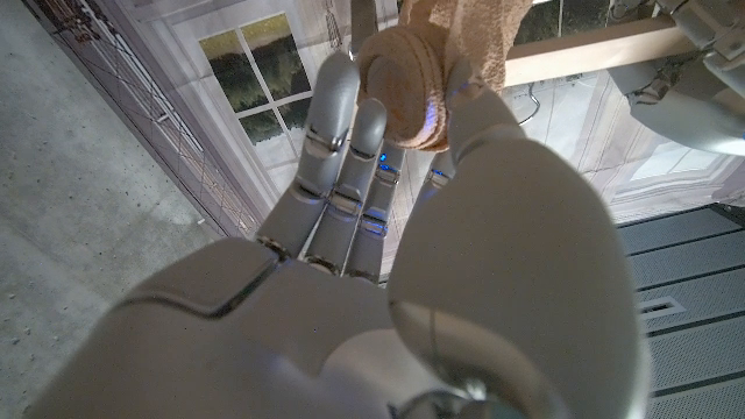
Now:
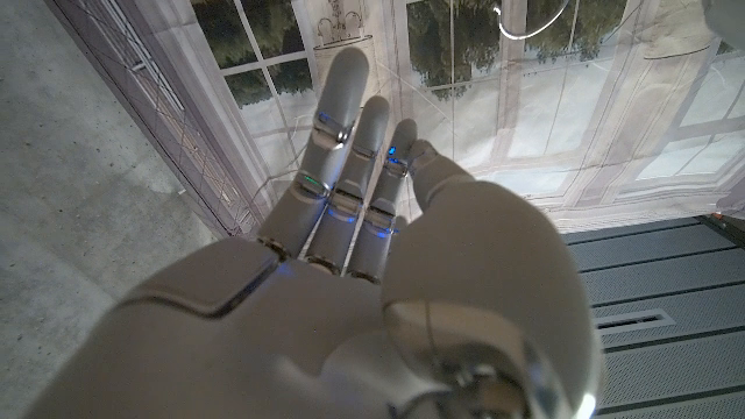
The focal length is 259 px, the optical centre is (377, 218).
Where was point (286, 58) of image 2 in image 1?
[295, 98]
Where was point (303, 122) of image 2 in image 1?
hidden
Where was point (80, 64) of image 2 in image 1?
[108, 117]
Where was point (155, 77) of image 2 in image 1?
[177, 125]
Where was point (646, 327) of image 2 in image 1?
[656, 316]
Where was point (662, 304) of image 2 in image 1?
[672, 291]
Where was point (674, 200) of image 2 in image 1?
[670, 195]
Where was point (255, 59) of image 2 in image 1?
[266, 102]
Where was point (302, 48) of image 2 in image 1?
[308, 88]
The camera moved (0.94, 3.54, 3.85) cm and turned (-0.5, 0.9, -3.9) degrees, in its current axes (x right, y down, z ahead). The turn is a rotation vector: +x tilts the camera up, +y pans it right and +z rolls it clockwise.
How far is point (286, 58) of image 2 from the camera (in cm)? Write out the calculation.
In image 1: (295, 98)
Lens distortion: small, but non-square pixels can throw off triangulation
Depth ≈ 48.7 cm
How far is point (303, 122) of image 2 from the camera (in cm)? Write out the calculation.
In image 1: hidden, so can't triangulate
Depth ≈ 55.7 cm
